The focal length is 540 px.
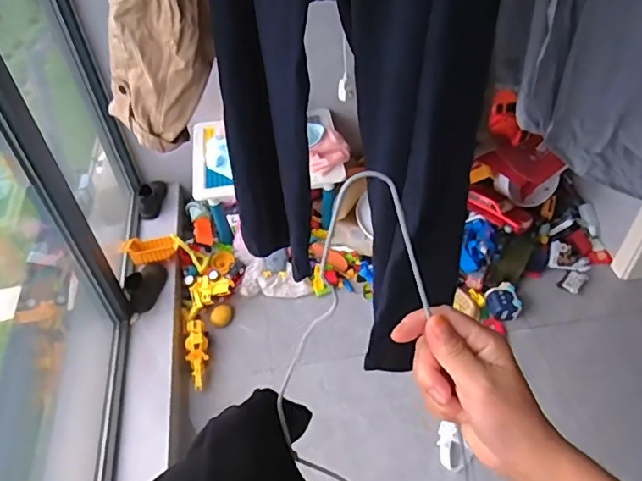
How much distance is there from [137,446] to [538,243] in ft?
4.60

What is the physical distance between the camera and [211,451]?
1.104ft

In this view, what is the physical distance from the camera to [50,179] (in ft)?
4.12

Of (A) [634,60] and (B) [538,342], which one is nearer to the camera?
(A) [634,60]

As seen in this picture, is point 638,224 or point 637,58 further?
point 638,224

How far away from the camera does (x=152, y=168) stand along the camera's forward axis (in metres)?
2.01

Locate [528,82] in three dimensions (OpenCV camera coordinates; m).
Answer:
(0.407, -0.311, 1.065)

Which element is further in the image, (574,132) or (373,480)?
(373,480)

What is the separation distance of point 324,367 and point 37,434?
2.619 ft

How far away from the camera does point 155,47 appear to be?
0.73 meters

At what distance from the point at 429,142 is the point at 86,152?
5.585ft

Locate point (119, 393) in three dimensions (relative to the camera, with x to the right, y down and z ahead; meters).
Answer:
(-0.558, 0.424, 1.501)

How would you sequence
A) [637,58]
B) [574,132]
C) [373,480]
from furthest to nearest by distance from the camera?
[373,480] → [574,132] → [637,58]

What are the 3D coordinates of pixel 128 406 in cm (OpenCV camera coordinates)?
(-52.2, 45.1, 146.6)

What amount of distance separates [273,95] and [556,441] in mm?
522

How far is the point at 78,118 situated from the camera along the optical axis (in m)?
1.88

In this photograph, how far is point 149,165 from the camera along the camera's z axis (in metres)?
2.01

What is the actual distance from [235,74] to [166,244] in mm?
1137

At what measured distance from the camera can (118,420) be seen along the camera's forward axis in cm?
143.3

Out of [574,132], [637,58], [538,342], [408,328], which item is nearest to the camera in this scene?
[408,328]

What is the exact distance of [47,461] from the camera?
55.25 inches

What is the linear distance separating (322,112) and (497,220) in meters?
0.70

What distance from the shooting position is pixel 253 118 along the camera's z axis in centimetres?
80.0
